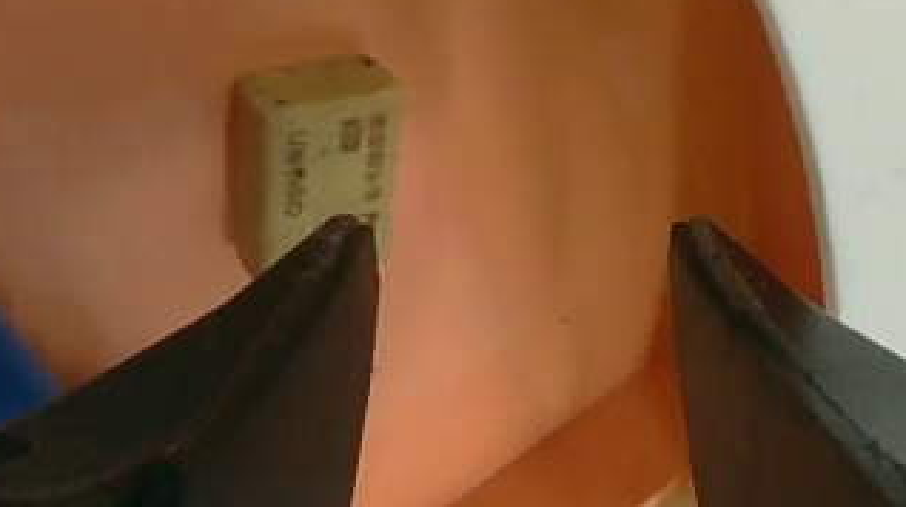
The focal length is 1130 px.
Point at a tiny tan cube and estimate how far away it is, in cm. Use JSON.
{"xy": [314, 126], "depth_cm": 16.1}
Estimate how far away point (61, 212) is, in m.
0.153
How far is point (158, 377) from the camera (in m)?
0.088
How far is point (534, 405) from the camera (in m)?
0.242
